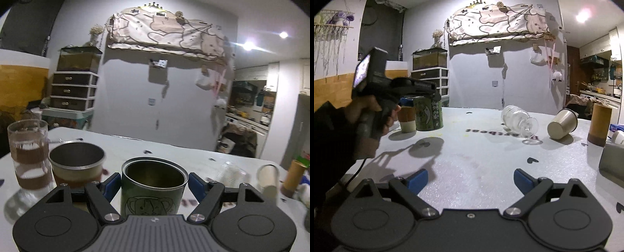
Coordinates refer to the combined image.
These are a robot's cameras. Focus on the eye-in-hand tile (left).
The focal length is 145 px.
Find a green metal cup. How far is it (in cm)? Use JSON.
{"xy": [153, 192], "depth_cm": 11.6}
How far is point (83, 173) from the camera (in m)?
0.15
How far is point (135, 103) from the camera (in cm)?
112.3
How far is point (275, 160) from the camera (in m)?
1.39
